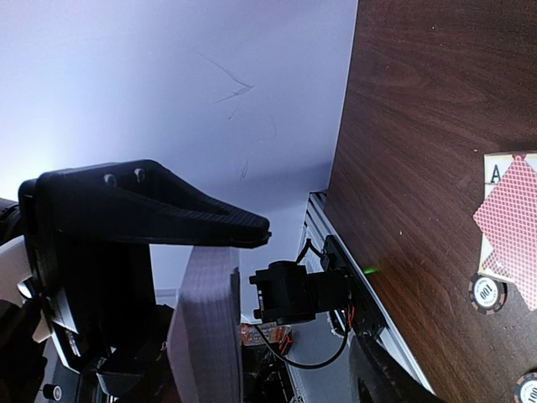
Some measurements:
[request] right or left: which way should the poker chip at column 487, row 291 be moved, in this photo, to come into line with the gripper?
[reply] Left
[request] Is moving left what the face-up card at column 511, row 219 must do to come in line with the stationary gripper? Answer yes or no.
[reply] Yes
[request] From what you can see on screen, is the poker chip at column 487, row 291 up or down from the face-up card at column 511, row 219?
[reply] Down
